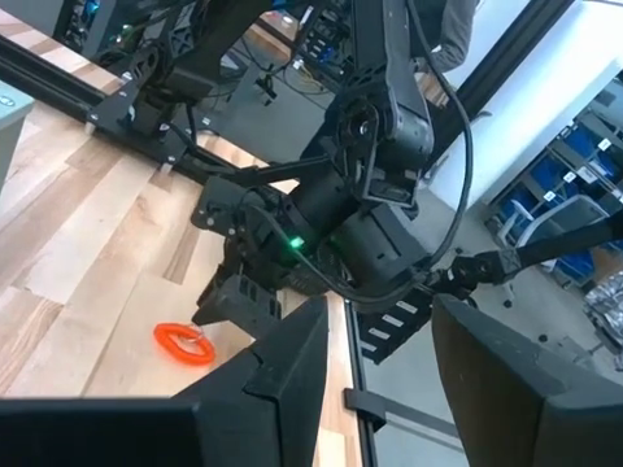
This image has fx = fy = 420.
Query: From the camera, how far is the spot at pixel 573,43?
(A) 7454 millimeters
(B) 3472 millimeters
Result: B
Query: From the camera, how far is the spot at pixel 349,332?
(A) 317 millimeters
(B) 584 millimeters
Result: B
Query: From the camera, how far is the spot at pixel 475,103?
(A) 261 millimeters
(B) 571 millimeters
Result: B
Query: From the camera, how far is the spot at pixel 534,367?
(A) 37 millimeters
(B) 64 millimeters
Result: B
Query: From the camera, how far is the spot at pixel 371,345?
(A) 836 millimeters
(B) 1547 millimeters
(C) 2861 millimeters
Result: A
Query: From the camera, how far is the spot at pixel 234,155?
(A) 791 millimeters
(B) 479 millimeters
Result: A
